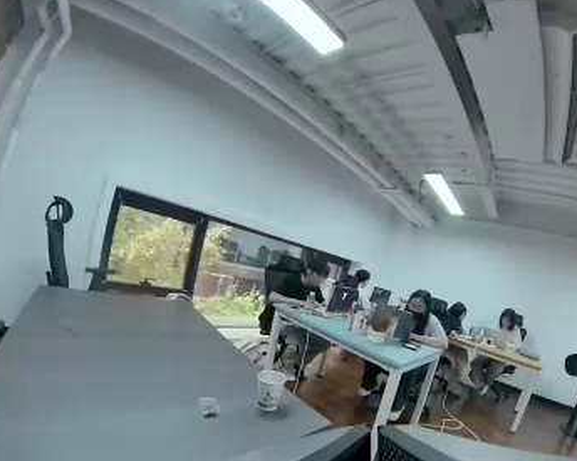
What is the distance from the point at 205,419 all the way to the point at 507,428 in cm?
292.5

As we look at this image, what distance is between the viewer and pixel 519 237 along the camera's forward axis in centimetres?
301.6

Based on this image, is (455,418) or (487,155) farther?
(487,155)

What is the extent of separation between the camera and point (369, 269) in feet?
14.602

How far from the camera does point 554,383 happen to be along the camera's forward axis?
5.913 ft

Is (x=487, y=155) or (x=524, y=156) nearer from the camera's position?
(x=524, y=156)

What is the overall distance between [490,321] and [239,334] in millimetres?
3735

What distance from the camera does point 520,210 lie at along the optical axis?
3.086m

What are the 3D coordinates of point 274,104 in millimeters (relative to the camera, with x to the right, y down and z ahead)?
(-170, -1139, 2366)

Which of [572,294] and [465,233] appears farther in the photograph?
[465,233]

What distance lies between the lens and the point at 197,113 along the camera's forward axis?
98.25 inches

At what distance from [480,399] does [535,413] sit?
87.3 cm

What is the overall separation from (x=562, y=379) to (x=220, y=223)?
5.111m

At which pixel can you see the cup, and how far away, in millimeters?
(270,391), 561 millimeters

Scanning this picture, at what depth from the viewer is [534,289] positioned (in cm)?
256.3

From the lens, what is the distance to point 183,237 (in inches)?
107.14

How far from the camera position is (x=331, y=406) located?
178.0cm

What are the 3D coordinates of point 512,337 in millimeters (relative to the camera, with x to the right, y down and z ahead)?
(2730, 1241, 2097)
